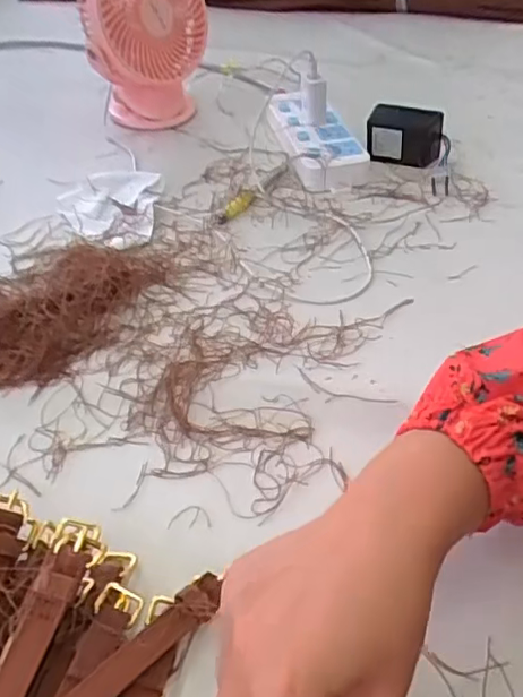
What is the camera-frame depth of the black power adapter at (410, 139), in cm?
69.3
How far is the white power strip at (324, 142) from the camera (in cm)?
72.0
